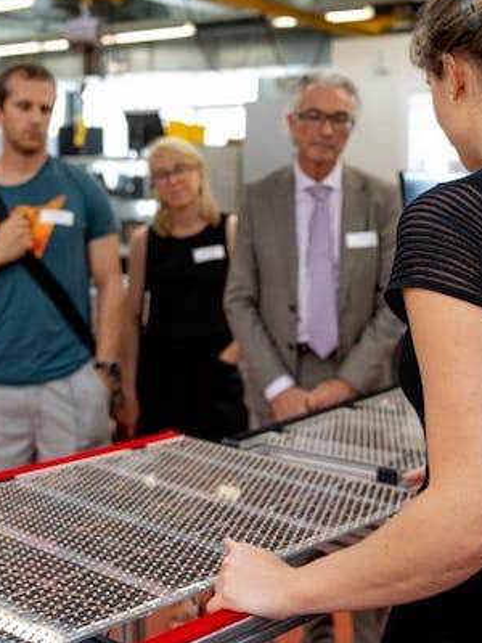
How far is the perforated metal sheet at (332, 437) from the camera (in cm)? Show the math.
Opposite edges: (244, 448), (404, 396)
Real span: about 32.0 cm
Span in the image = sqrt((404 - 244)^2 + (448 - 396)^2) = 168 px
Focal length: about 950 px
Distance = focal length * real span / span in the image = 950 * 32.0 / 168 = 181.0 cm
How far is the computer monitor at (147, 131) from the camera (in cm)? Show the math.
Opposite edges: (140, 110), (140, 152)
Real span: about 28.1 cm
Span in the image = 152 - 110 = 42 px
Distance = focal length * real span / span in the image = 950 * 28.1 / 42 = 635.6 cm
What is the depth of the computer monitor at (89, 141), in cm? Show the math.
Opposite edges: (57, 141), (103, 141)
Real span: about 32.8 cm
Span in the image = 103 - 57 = 46 px
Distance = focal length * real span / span in the image = 950 * 32.8 / 46 = 677.4 cm
